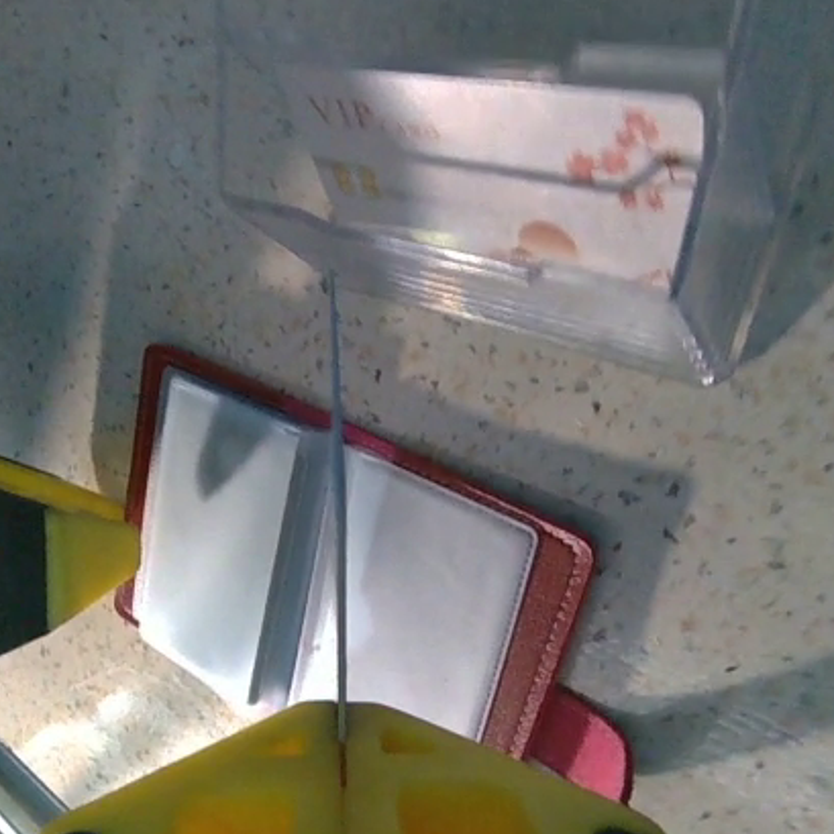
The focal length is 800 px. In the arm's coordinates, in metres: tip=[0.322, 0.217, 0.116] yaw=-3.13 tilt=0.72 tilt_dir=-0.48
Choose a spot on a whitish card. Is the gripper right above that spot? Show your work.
Whitish card: pixel (494, 143)
Where the gripper would land: (641, 546)
Gap right in the image ≈ -0.017 m
Gap up in the image ≈ 0.081 m
Image right, in the arm's axes = (cos(yaw), sin(yaw)) = (cos(-3.13), sin(-3.13)) = (-1.000, -0.012)
Image up, in the arm's axes = (-sin(yaw), cos(yaw)) = (0.012, -1.000)
Move = gap right · image right + gap up · image up = -0.017 · (-1.000, -0.012) + 0.081 · (0.012, -1.000) = (0.018, -0.081) m
New position = tip + move = (0.322, 0.217) + (0.018, -0.081) = (0.340, 0.136) m
Length of the move = √(0.018² + (-0.081)²) = 0.083 m
Lined up (within 0.02 m)? 0.083 ≥ 0.02, so no
